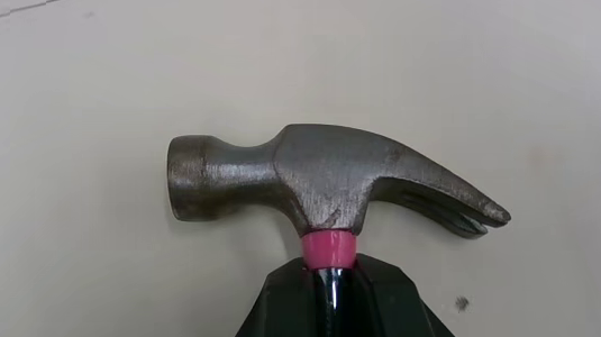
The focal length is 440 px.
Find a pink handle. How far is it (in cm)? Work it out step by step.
Pixel: (329, 251)
Endpoints: (303, 249), (355, 249)
Apparent size = 355 − 303 = 52 px
Actual size ≈ 1.1 cm
Depth = focal length × actual size / apparent size = 440 × 1.1 / 52 = 9.3 cm
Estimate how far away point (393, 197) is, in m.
0.102
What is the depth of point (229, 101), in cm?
11.5
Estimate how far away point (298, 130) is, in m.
0.097
